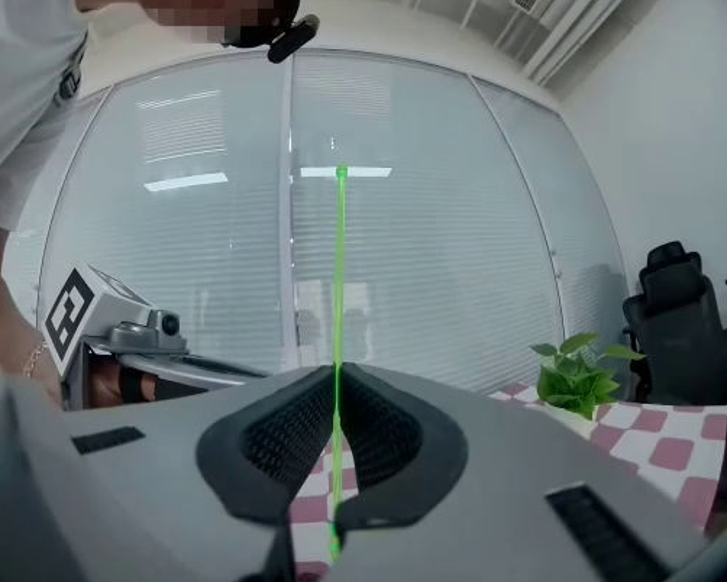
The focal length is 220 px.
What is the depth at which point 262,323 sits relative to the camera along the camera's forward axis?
0.562m

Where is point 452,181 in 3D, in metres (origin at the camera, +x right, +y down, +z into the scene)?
(0.353, -0.411, 0.749)

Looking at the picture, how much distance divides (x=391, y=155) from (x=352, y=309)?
570mm

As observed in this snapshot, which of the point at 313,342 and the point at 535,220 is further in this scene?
the point at 535,220

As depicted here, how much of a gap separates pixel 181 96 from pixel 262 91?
0.401 meters

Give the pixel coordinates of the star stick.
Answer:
[339,325]

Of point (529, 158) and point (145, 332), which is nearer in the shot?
point (145, 332)

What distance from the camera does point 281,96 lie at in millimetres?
631

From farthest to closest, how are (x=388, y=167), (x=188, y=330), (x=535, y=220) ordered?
(x=535, y=220)
(x=388, y=167)
(x=188, y=330)

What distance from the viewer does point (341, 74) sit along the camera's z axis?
2.346ft

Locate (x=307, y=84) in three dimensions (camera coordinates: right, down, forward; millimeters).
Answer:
(-229, -889, 671)

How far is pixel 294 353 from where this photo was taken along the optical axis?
21.84 inches

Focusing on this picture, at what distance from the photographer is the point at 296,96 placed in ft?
2.137

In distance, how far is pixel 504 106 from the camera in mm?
945

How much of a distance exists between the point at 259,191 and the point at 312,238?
230 mm

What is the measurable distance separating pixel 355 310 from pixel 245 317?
1.008ft

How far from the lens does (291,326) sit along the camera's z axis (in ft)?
1.843

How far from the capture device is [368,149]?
68.8cm
